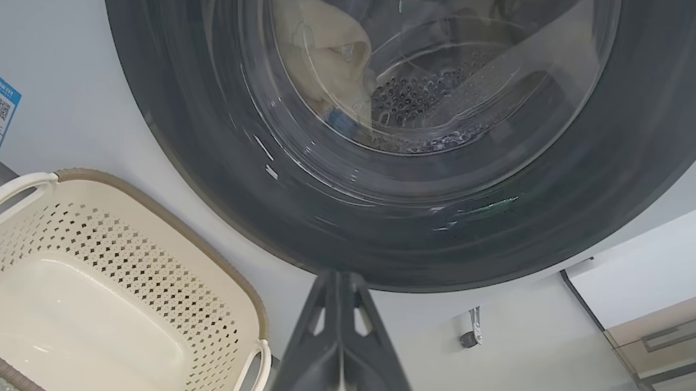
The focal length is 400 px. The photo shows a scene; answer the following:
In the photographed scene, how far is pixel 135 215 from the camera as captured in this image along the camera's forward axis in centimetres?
46.1

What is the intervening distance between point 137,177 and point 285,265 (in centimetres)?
20.0

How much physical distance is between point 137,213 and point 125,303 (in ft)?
0.419

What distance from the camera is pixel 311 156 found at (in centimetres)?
41.8

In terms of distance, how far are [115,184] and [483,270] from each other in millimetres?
404

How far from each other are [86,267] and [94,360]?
0.376 ft

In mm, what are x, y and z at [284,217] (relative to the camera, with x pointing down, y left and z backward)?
(24, 65, -413)

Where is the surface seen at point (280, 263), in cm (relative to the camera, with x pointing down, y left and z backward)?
(8.6, 8.4, -49.5)

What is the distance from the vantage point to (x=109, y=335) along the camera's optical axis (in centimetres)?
45.6

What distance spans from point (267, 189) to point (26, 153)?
0.278 m

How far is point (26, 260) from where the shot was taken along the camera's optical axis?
43.3 cm

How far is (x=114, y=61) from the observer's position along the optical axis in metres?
0.389

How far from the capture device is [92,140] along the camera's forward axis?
42.7 cm

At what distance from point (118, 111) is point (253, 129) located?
0.480ft

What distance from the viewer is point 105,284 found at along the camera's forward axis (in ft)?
1.586

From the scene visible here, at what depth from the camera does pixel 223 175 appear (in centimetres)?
40.7

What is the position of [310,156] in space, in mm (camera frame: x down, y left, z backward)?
(-39, 38, -418)

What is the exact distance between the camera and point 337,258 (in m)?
0.408
